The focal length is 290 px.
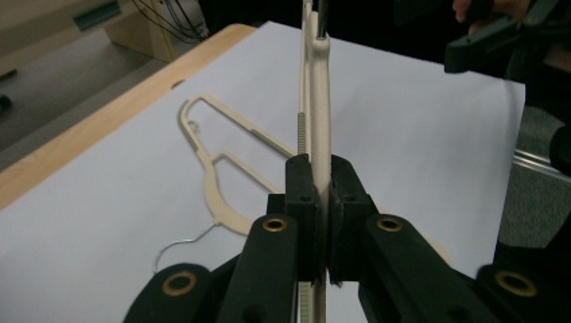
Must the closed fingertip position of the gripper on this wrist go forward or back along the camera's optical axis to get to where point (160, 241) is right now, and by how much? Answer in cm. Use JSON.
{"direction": "forward", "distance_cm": 20.0}

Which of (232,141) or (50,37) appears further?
(50,37)

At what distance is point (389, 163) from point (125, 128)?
14.87 inches

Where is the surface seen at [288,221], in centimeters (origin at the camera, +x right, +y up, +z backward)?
(0.1, -1.5, -7.2)

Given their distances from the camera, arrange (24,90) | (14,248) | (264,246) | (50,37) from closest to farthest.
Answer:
1. (264,246)
2. (14,248)
3. (50,37)
4. (24,90)

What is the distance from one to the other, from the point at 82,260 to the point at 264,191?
8.04 inches

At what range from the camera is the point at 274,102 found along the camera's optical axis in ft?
1.495

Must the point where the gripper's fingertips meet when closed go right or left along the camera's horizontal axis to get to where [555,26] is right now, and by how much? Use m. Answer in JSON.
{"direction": "right", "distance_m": 0.155}

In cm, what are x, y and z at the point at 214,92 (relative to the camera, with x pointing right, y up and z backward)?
(-11.7, 11.4, -47.9)

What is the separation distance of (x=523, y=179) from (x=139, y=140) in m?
1.256

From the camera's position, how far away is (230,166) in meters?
0.377

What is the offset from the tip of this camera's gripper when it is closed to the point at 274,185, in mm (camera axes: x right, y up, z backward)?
(-24, -21, -242)

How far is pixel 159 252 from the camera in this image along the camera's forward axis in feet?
1.001

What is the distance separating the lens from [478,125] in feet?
1.316

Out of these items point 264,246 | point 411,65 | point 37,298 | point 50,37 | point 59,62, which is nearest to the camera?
point 264,246

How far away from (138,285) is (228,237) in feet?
0.317

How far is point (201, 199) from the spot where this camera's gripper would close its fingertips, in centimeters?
26.0

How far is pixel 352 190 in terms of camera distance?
82 millimetres

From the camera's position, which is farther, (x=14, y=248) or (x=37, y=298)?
(x=14, y=248)

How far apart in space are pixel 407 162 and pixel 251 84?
0.277m

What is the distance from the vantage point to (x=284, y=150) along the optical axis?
38.3 cm

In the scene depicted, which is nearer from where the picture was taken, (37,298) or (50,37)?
(37,298)

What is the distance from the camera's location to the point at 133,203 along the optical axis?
34.6 cm

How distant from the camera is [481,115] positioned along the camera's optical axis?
0.414 m

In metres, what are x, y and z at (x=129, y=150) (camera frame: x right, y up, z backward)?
(-0.216, 0.016, -0.404)

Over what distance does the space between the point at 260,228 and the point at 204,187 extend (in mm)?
302

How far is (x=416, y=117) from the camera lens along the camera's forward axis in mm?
418
